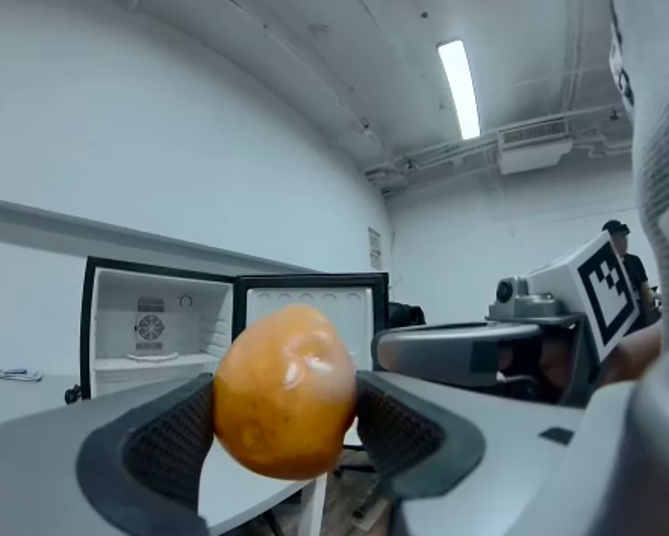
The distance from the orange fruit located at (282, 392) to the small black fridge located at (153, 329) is 75.5 centimetres.
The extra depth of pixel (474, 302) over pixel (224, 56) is 167.0 centimetres.
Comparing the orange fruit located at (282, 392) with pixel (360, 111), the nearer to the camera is the orange fruit located at (282, 392).
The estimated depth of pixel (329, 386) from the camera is 7.9 centimetres.
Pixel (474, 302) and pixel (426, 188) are 183.1 centimetres apart.
